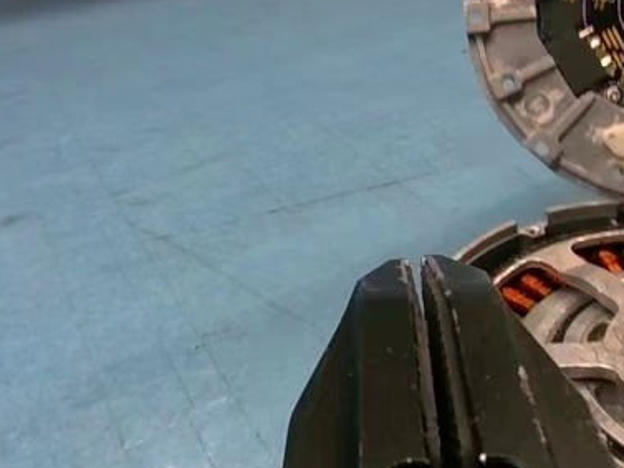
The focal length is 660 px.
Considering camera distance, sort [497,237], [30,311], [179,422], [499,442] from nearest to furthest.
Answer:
1. [499,442]
2. [497,237]
3. [179,422]
4. [30,311]

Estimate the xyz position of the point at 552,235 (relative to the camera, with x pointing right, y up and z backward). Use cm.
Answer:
(5.3, 0.0, -14.1)

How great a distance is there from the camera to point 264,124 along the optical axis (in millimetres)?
327

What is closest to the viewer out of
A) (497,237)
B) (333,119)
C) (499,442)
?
(499,442)

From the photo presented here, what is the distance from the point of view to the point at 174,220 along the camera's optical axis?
0.266 metres

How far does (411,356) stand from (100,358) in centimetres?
15.9

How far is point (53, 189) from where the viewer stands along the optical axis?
298mm

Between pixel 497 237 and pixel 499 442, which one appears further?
pixel 497 237

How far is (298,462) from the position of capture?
0.067m

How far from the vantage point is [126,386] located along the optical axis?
0.200 m

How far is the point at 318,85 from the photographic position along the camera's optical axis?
0.365m

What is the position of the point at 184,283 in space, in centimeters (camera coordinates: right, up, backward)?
(-4.4, -1.7, -23.3)

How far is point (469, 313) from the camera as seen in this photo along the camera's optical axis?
79mm

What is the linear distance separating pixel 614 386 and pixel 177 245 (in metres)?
0.175

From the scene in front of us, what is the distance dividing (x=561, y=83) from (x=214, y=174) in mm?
178

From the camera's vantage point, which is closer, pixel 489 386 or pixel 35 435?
pixel 489 386

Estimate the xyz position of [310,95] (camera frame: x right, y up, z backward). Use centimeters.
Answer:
(-0.1, 7.6, -35.5)

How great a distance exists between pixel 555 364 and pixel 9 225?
256 millimetres

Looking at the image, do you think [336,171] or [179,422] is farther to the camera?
[336,171]

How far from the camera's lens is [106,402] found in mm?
196

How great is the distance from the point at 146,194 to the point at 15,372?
9.8 centimetres

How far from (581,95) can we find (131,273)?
16.8cm

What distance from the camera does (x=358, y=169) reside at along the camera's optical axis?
11.11 inches
